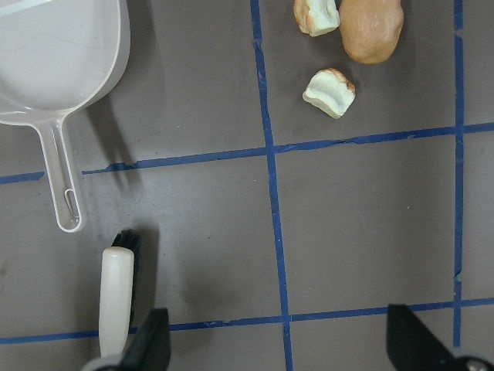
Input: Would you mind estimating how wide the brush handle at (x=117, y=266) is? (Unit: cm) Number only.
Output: 3.8
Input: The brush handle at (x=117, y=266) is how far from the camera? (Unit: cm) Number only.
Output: 43.7
